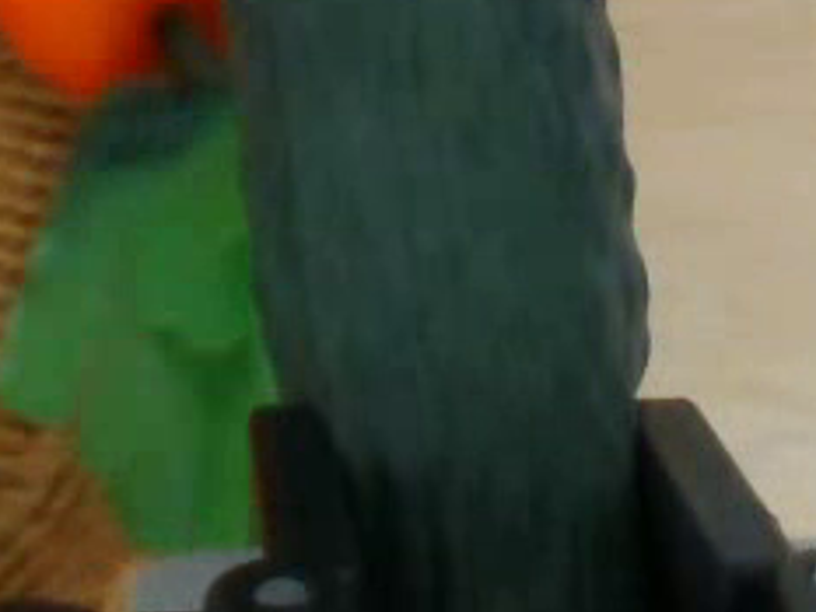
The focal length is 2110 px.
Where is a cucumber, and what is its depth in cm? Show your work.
Position in the image: (453, 285)
Edges: (245, 165), (621, 121)
Apparent size = √((621 − 245)² + (165 − 121)²) = 379 px
Actual size ≈ 3.4 cm
Depth = focal length × actual size ÷ apparent size = 2110 × 3.4 ÷ 379 = 18.9 cm
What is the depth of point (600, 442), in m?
0.180
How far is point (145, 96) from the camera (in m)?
0.328
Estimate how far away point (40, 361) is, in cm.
31.1
